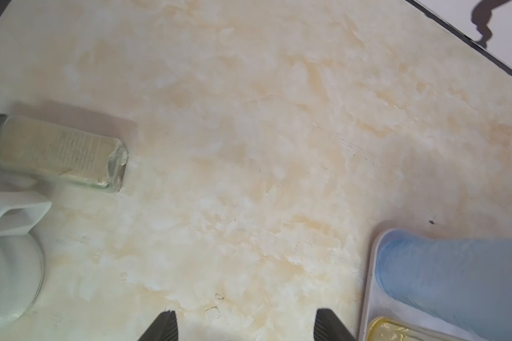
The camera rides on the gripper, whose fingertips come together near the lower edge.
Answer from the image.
> How far is the bottle at (15,144) laterally from where the fingertips are (cm)? Round it. Digits only. Count right as positive.
-17
> How much should the hand move up or down, in its own frame, to line up with the bottle at (15,144) (cm)? Round it. Digits only. Use signs: + is down.
-3
> How far does the hand have to reach forward to get level with the bottle at (15,144) (cm)? Round it. Digits only.
12
